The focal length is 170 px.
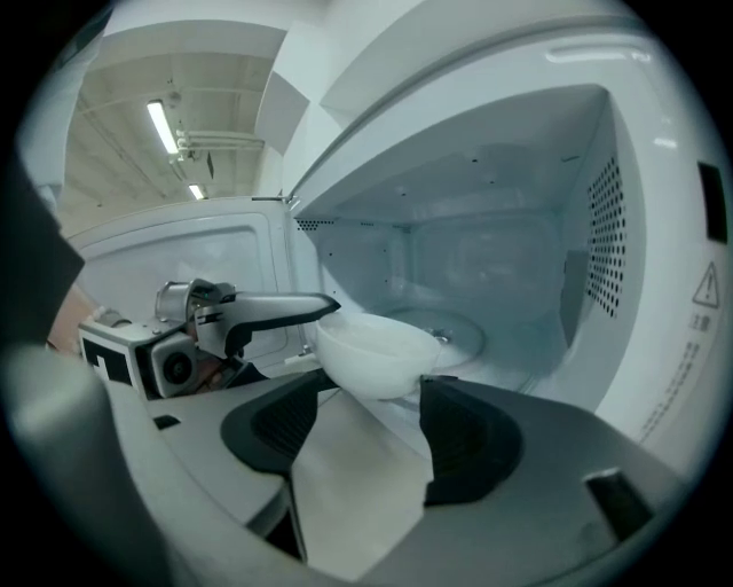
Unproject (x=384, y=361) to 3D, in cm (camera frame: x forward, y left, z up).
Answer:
(9.9, -1.0, -4.2)

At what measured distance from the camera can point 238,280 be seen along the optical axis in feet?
0.64

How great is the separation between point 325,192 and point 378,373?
0.480 ft

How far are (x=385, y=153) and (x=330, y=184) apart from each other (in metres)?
0.06

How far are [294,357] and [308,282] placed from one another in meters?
0.12

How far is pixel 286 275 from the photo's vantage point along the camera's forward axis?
8.82 inches

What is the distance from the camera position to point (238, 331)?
0.11 m

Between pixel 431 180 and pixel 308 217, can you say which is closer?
pixel 431 180

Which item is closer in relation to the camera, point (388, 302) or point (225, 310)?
point (225, 310)

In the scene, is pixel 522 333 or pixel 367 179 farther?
pixel 522 333

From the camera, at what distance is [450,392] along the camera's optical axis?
0.210 feet

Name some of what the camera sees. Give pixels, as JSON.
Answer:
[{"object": "microwave", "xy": [654, 265]}, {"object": "glass turntable", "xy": [464, 334]}]

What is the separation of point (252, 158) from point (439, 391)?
161.34 inches

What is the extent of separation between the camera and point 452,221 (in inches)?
11.57

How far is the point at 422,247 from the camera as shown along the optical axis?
0.36 meters

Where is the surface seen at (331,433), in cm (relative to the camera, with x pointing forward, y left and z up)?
(14.1, 3.6, -14.2)

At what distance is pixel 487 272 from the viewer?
0.27 m

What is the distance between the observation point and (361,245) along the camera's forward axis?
12.04 inches
